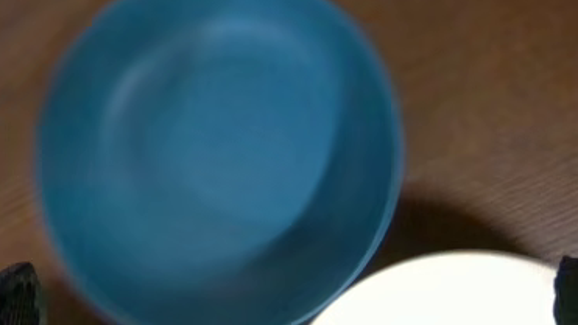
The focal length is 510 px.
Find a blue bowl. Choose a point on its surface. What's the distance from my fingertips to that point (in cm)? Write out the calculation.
Where the fingertips would meet: at (285, 290), depth ≈ 9.5 cm
Blue bowl: at (220, 145), depth ≈ 31.5 cm
Ahead = object depth - fingertip depth = 31.5 - 9.5 = 22.0 cm
Right of the fingertips ≈ -4.1 cm
Down from the fingertips ≈ -1.0 cm
Total distance = sqrt(ahead^2 + right^2 + down^2) = sqrt(22.0^2 + (-4.1)^2 + (-1.0)^2) = 22.4 cm
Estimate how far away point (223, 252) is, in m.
0.305
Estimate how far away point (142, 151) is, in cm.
32.0
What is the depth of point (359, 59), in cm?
27.1
